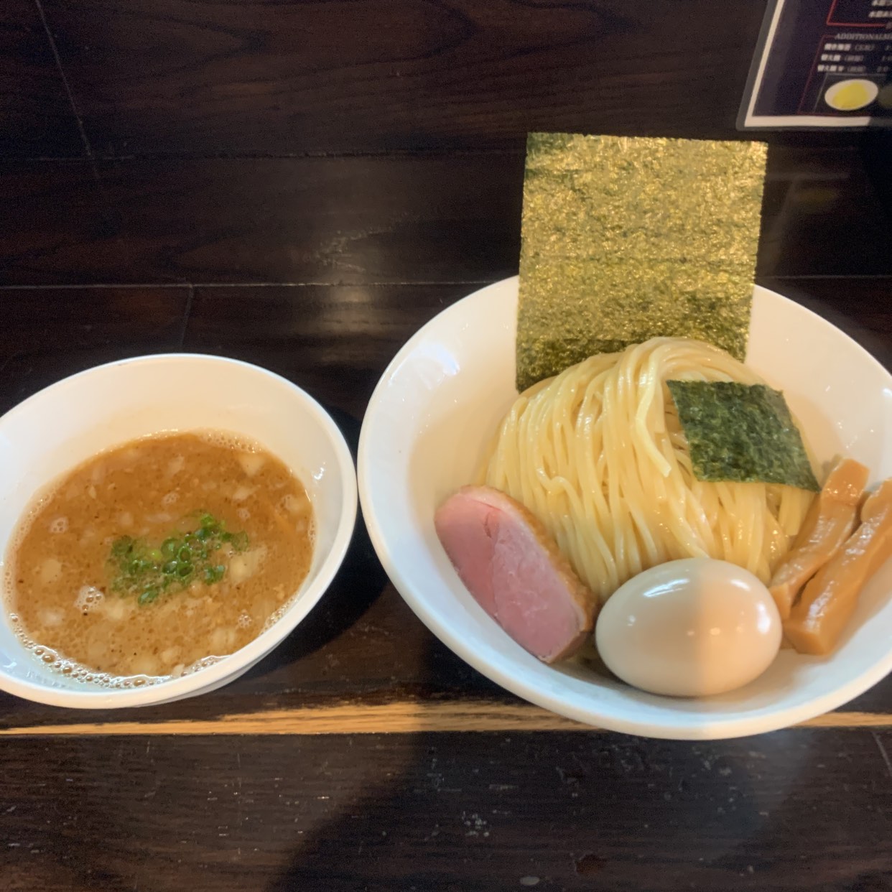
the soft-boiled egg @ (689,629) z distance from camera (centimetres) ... 32
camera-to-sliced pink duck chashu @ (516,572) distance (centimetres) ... 35
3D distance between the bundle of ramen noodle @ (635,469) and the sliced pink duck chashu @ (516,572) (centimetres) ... 6
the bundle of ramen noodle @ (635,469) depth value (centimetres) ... 37
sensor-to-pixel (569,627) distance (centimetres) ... 34
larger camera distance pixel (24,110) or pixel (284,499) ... pixel (24,110)
